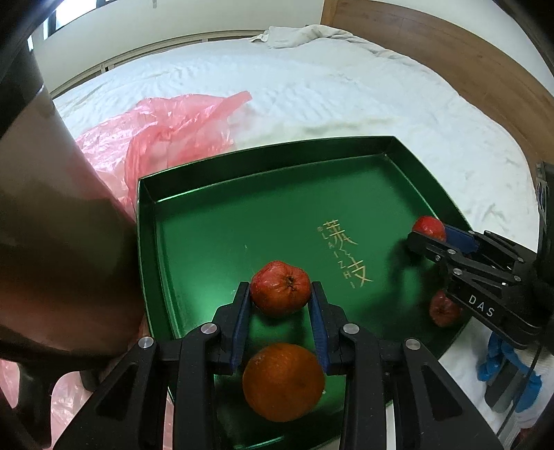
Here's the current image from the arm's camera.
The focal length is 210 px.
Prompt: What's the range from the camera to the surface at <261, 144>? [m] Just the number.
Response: 0.216

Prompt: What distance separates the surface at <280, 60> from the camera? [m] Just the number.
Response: 0.489

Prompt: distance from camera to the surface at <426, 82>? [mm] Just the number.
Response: 435

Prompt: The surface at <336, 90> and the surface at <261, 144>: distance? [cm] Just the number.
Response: 28.4

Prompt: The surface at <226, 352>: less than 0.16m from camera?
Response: Yes.

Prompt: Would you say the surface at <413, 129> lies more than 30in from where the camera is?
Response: No.

